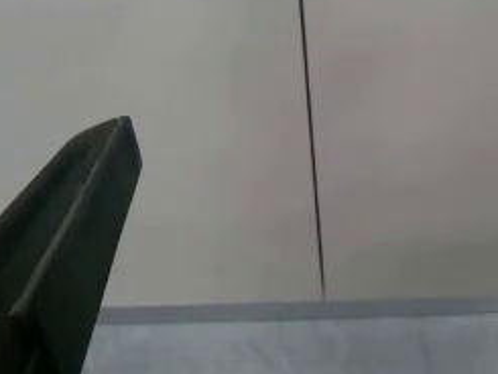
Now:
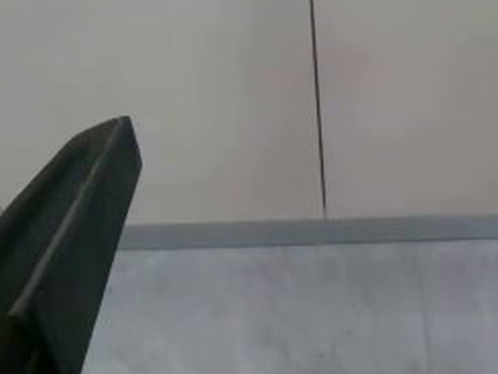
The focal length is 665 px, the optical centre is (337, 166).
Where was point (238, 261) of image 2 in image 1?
[227, 339]
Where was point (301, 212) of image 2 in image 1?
[296, 293]
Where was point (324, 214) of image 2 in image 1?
[322, 295]
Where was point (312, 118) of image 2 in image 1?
[308, 201]
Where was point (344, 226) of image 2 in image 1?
[344, 301]
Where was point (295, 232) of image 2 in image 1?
[290, 307]
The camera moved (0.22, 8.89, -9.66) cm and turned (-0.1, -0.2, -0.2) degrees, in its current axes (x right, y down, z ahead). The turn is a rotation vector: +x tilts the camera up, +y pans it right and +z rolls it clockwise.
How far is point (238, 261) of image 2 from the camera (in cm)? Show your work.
Match in image 1: (227, 339)
Lens distortion: small
Without the rotation = (227, 339) rotated by (0.1, 0.2, 0.2) degrees = (229, 337)
Parallax in y = 337 − 261 = 76 px
Pixels from centre = 337 − 166 = 171 px
Depth = (focal length × move down − pixels from centre × move ahead) / parallax = (665 × 8.89 − 171 × (-9.66)) / 76 = (5911.85 − (-1651.86)) / 76 = 7563.71 / 76 = 99.5 cm
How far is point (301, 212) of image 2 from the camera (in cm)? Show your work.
Match in image 1: (296, 293)
Lens distortion: small
Without the rotation = (296, 293) rotated by (0.1, 0.2, 0.2) degrees = (298, 292)
Parallax in y = 292 − 212 = 80 px
Pixels from centre = 292 − 166 = 126 px
Depth = (focal length × move down − pixels from centre × move ahead) / parallax = (665 × 8.89 − 126 × (-9.66)) / 80 = (5911.85 − (-1217.16)) / 80 = 7129.01 / 80 = 89.1 cm
